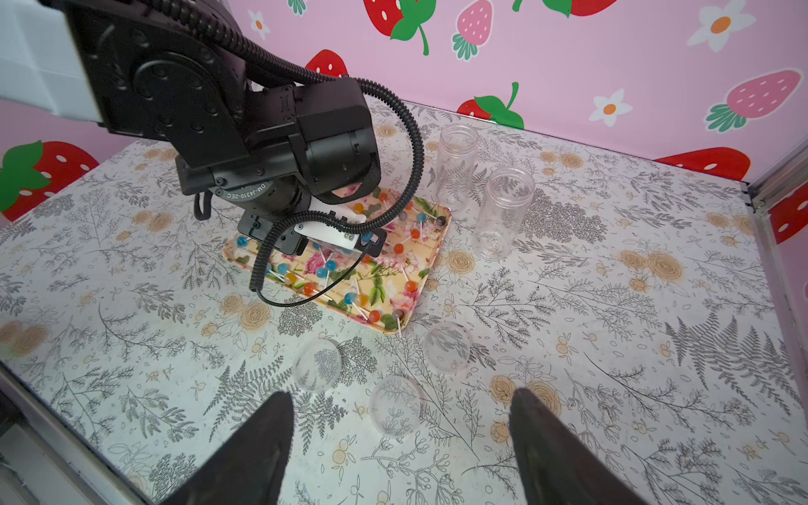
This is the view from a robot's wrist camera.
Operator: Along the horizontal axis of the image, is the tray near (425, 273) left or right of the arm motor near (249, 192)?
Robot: right
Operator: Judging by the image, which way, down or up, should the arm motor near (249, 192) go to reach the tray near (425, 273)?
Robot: down
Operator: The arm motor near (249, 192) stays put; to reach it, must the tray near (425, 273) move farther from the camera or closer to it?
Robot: closer
